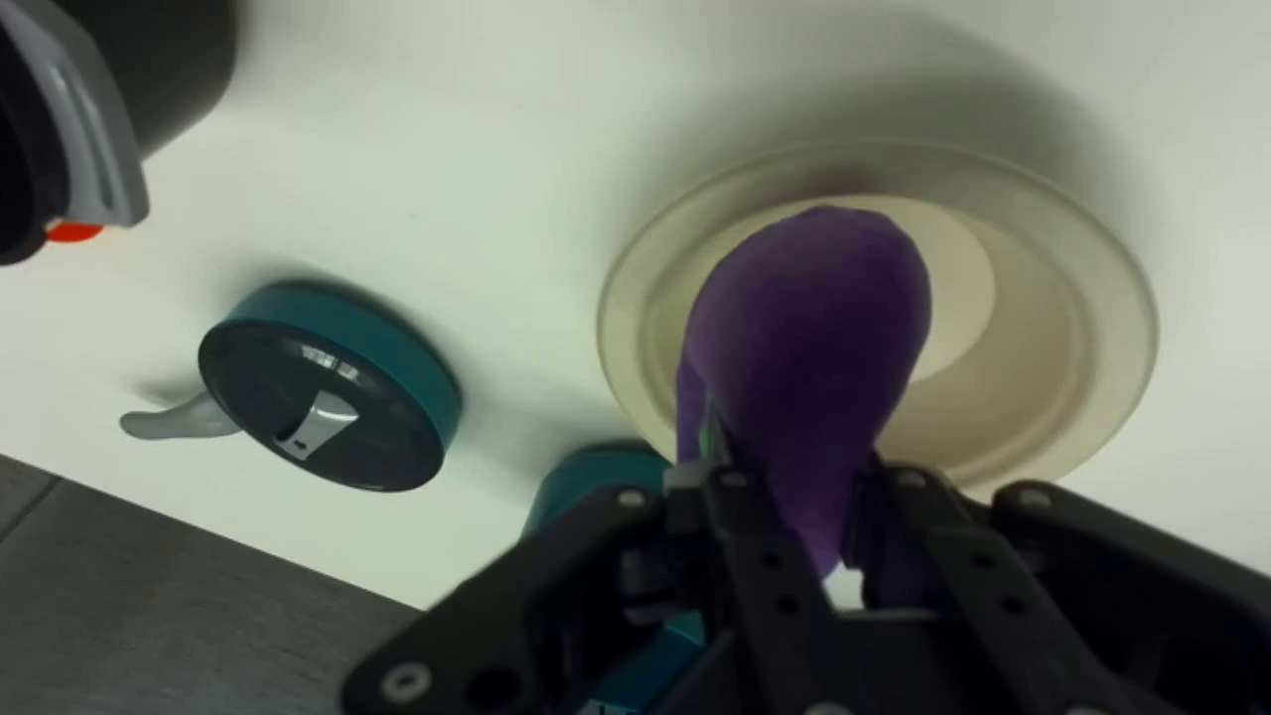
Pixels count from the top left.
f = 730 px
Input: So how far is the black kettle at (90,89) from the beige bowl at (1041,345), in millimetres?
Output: 260mm
